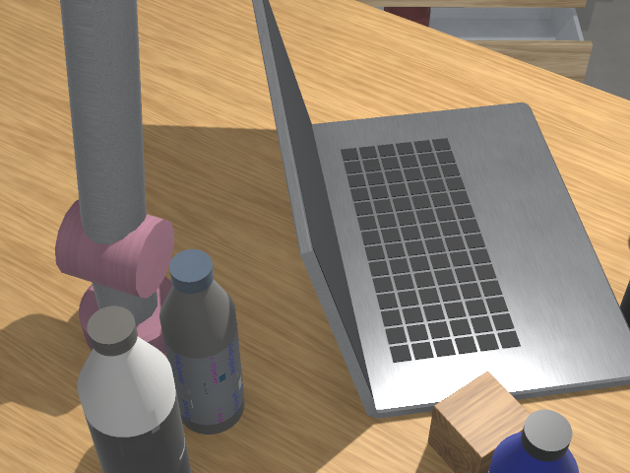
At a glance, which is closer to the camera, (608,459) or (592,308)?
(608,459)

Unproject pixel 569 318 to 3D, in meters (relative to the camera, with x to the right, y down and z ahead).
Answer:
(0.223, 0.072, 0.879)

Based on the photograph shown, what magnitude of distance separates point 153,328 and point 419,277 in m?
0.243

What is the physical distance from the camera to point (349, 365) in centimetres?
76.0

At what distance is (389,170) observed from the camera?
100.1 centimetres

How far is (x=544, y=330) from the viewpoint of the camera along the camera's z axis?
0.870 metres

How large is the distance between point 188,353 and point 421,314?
0.238 m

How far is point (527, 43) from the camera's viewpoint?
1810 millimetres

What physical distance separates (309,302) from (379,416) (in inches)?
5.32

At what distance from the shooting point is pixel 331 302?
698 mm

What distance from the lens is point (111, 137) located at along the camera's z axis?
2.347 ft

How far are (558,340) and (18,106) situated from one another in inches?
24.31

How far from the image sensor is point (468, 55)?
44.95 inches

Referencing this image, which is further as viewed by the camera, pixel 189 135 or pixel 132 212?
pixel 189 135

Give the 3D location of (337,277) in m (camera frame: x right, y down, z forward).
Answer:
(0.018, 0.032, 0.797)

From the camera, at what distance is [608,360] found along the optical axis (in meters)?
0.850

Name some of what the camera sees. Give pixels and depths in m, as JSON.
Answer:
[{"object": "cube", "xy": [474, 424], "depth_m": 0.759}, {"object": "laptop", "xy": [444, 249], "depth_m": 0.931}]

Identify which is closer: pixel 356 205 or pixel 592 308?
pixel 592 308
